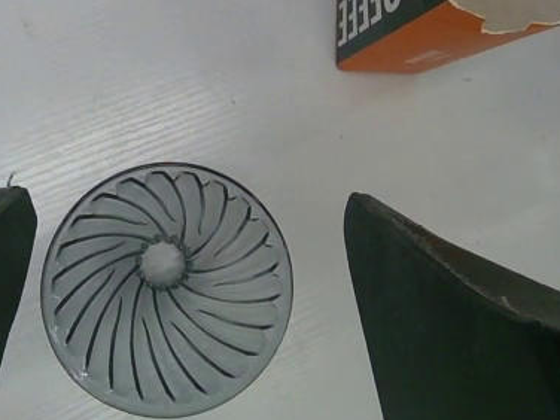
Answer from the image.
The true width of the grey ribbed dripper is 10.8 cm.
